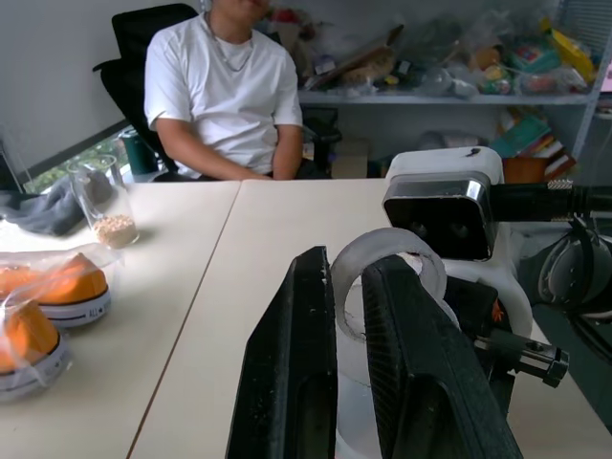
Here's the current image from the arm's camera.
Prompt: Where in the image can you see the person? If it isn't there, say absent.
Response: <226, 97>

